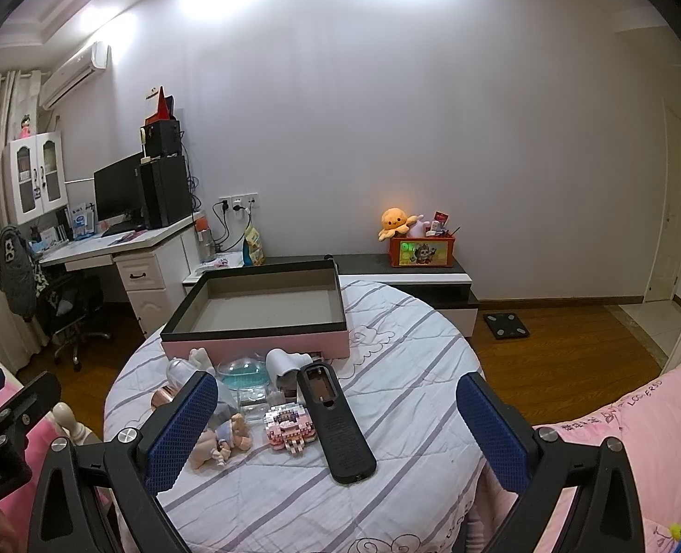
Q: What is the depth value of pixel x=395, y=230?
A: 140 cm
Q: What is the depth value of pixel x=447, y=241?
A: 137 cm
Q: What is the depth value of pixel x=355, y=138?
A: 140 cm
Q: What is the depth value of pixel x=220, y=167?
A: 147 cm
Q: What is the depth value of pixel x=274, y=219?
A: 160 cm
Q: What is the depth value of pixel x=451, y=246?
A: 139 cm
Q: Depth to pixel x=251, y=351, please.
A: 37 cm
